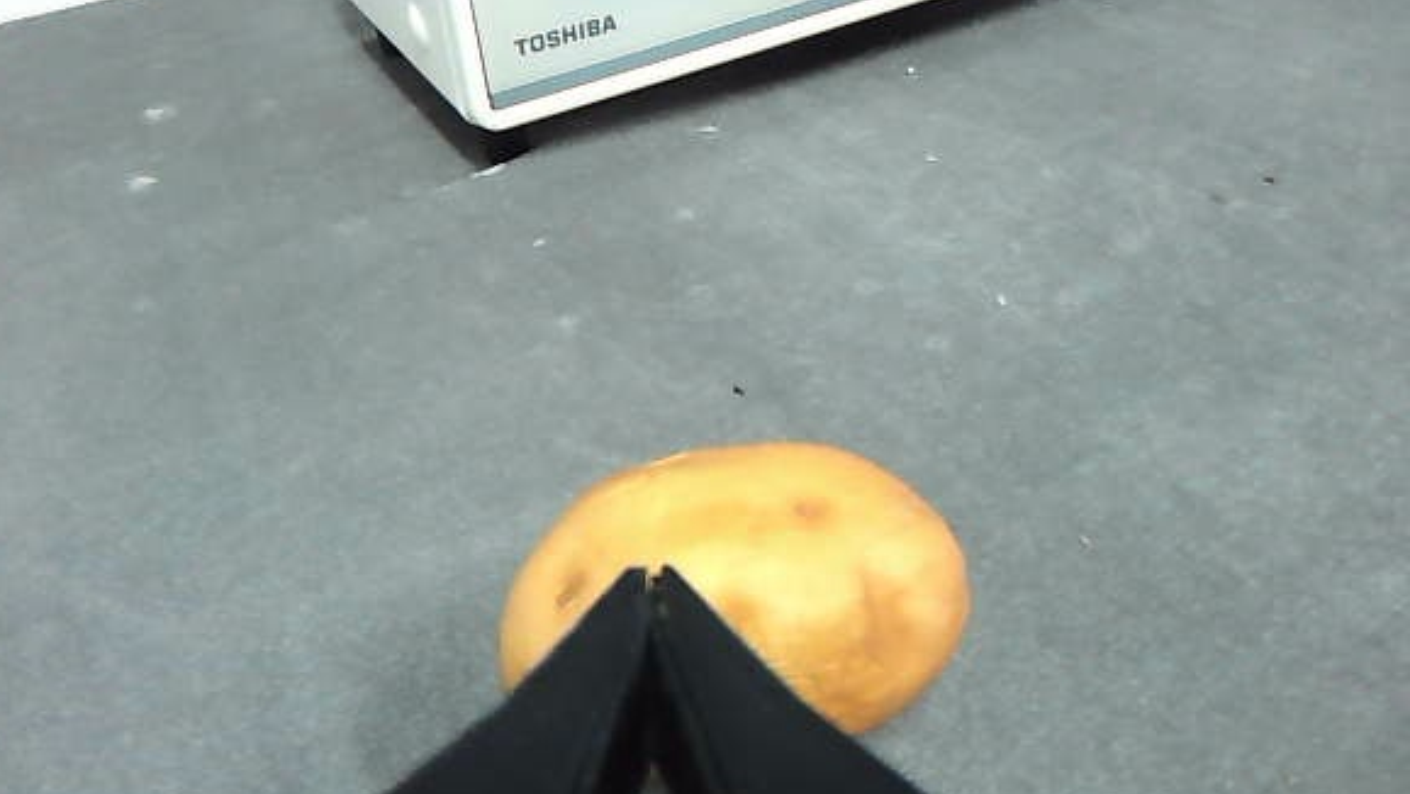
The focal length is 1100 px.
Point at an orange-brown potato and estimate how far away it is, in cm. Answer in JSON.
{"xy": [812, 549], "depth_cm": 19.8}
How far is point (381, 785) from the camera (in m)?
0.234
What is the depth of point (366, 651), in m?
0.263
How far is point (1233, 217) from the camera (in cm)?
37.3
